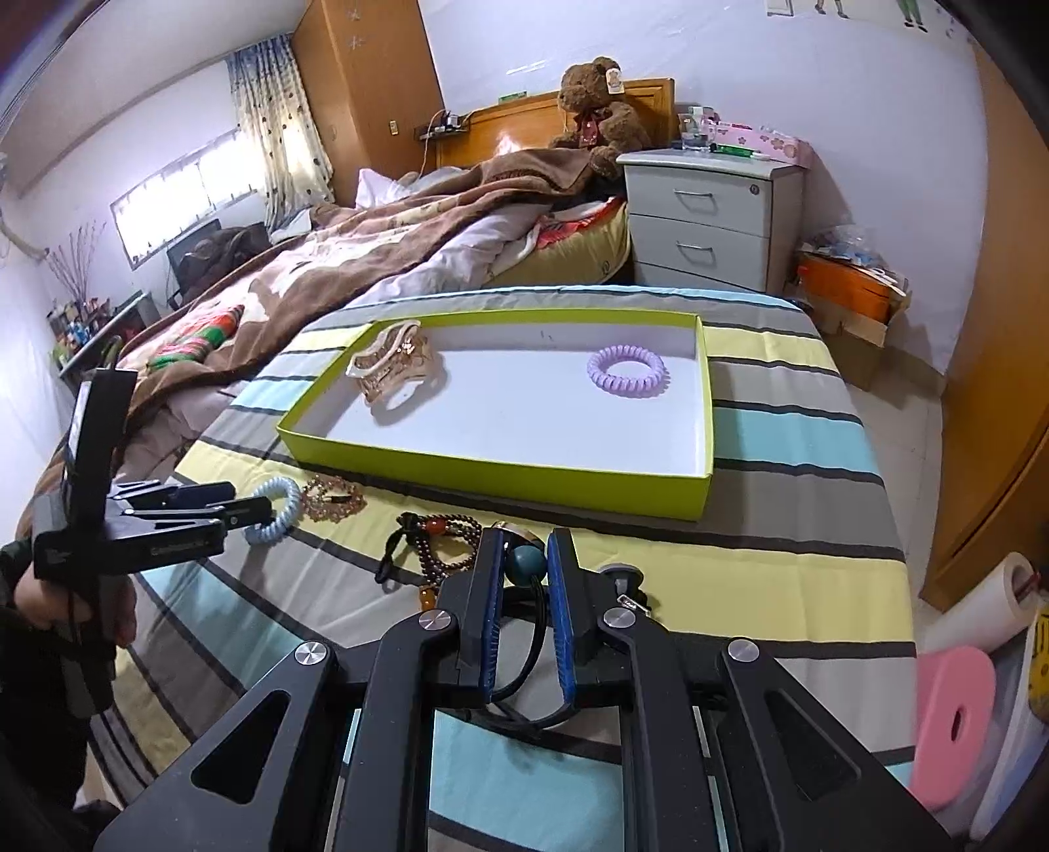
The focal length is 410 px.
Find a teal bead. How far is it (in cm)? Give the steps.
Position in the image: (526, 563)
Opposite edges: (526, 544), (526, 586)
Apparent size = 586 - 544 = 42 px
Real size ≈ 1.3 cm
Distance from the camera = focal length × real size / apparent size = 410 × 1.3 / 42 = 12.7 cm
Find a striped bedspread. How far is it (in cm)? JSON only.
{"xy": [792, 560], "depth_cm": 15.3}
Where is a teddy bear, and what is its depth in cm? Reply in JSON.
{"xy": [610, 128], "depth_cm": 86.1}
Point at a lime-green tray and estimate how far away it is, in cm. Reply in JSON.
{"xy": [664, 495], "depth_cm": 17.3}
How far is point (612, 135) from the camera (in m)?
0.873
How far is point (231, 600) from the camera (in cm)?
18.9
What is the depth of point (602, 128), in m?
0.871
